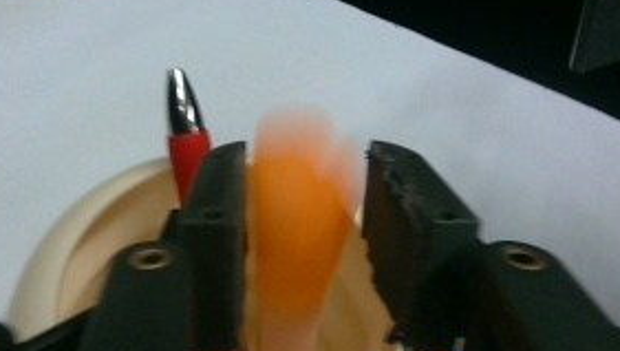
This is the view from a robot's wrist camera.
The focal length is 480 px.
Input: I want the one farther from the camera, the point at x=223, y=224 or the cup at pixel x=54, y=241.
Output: The cup at pixel x=54, y=241 is further away.
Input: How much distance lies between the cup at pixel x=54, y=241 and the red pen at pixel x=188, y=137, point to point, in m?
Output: I'd say 0.041 m.
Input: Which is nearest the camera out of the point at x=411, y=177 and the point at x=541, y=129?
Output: The point at x=411, y=177 is nearer the lens.
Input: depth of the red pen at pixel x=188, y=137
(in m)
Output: Maybe 0.120 m.
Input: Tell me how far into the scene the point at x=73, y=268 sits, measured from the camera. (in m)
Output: The camera is 0.108 m from the point at x=73, y=268.
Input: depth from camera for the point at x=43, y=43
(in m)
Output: About 0.294 m from the camera.
